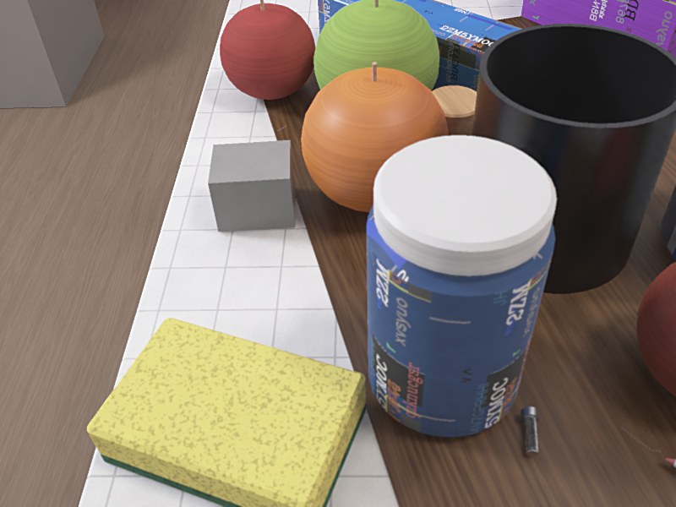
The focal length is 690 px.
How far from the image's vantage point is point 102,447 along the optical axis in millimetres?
285

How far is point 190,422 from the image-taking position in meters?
0.28

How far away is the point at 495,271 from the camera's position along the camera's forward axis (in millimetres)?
227

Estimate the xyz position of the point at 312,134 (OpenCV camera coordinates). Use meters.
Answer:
(-0.014, -0.063, 0.369)

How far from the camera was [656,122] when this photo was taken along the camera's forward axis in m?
0.29

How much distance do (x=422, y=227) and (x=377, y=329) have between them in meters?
0.06

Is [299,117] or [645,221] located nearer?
[645,221]

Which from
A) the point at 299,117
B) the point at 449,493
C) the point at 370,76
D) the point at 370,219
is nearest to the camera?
the point at 370,219

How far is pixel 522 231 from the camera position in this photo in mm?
222

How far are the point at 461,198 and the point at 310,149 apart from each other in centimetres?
15.4

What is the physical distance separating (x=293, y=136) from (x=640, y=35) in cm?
26.1

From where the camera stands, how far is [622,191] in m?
0.31

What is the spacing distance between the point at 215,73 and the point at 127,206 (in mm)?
1226

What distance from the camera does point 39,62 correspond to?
75.15 inches

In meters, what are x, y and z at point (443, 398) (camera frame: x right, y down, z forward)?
(0.041, 0.057, 0.273)

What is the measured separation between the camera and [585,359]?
0.33m

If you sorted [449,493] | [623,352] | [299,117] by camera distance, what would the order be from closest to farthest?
[449,493]
[623,352]
[299,117]

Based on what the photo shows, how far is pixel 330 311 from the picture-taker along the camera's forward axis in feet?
1.16

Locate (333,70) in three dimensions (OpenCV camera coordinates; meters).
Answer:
(-0.003, -0.113, 0.427)

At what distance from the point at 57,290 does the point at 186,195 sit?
118.6cm

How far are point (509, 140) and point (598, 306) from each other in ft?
0.33

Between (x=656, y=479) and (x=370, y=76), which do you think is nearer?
(x=656, y=479)

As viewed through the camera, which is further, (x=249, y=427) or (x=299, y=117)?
(x=299, y=117)
